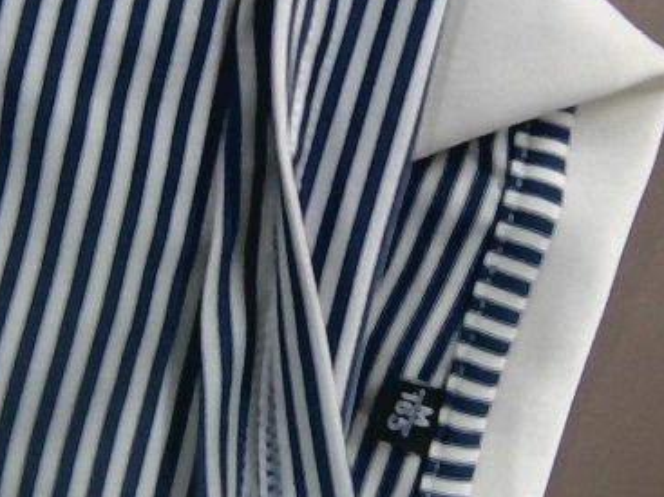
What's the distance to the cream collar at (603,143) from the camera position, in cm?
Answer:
about 17.2 centimetres
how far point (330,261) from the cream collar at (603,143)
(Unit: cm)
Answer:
about 6.1 centimetres
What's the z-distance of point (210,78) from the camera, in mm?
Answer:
about 156 millimetres
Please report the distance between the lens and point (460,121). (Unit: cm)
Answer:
about 16.4 centimetres
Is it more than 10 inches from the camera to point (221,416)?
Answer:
no
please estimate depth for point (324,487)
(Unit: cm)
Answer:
about 15.4 centimetres
